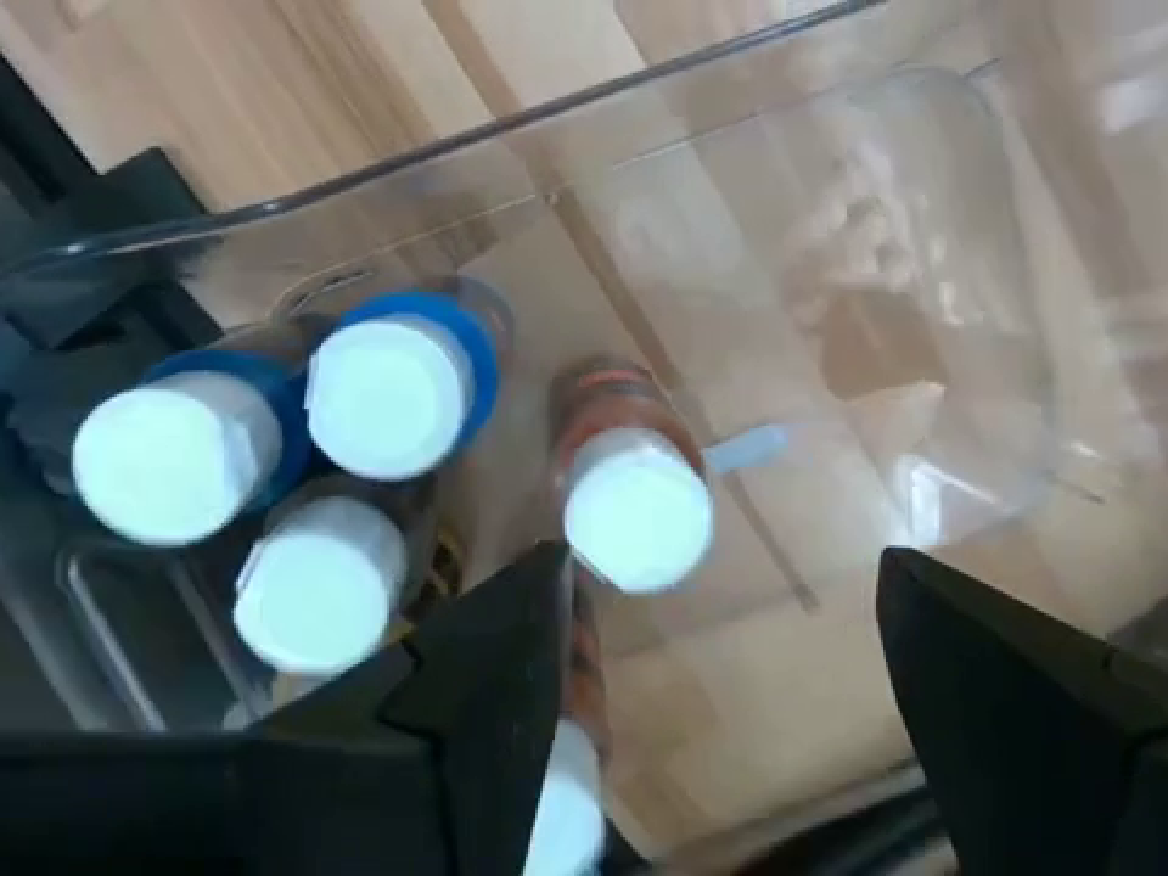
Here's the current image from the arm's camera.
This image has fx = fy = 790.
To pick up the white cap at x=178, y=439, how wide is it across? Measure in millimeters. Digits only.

32

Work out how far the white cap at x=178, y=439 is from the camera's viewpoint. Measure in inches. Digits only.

5

